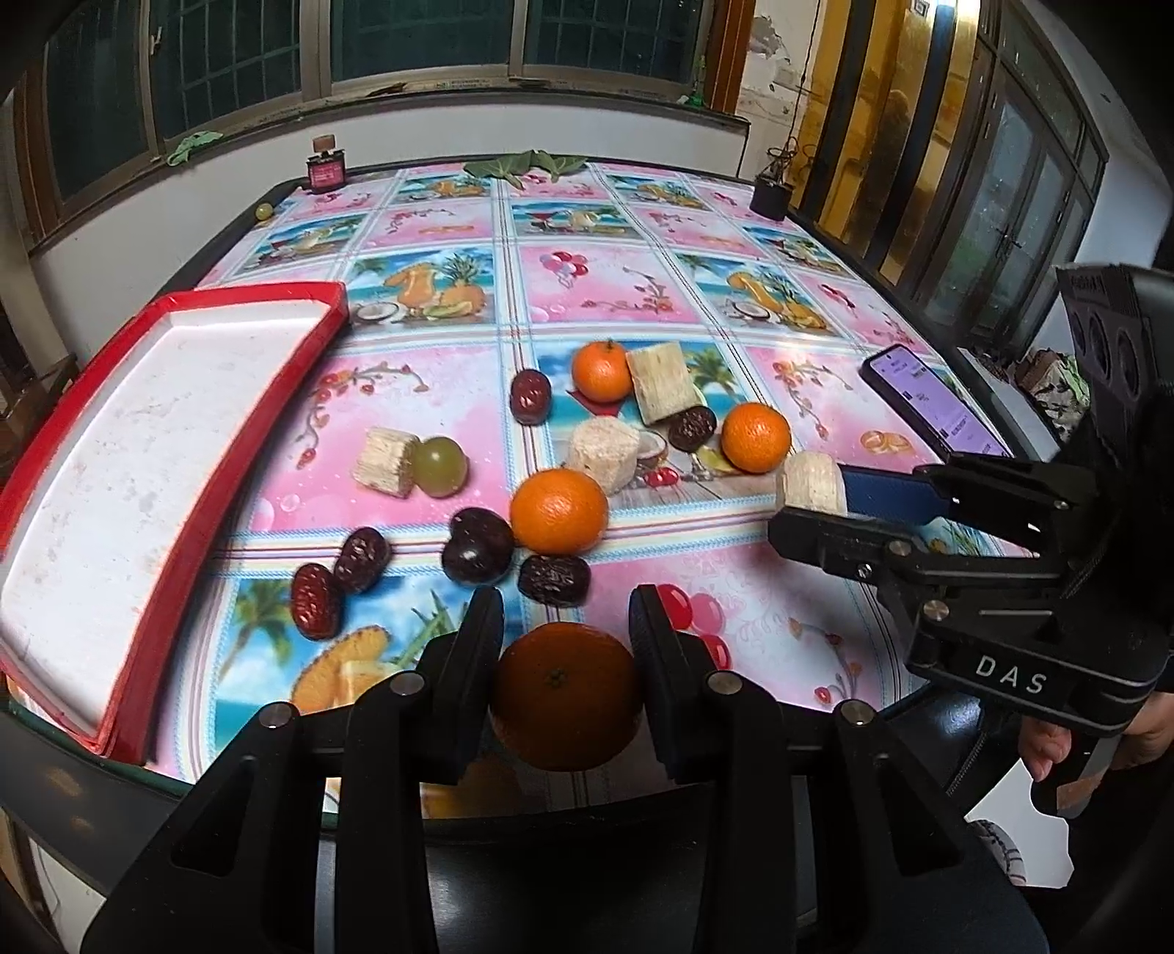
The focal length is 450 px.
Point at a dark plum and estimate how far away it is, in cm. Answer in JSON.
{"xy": [478, 545], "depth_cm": 15.6}
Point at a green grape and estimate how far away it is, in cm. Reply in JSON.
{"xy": [439, 466], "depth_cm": 17.9}
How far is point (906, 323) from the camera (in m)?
0.388
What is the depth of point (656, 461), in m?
0.217
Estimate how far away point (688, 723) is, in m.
0.071
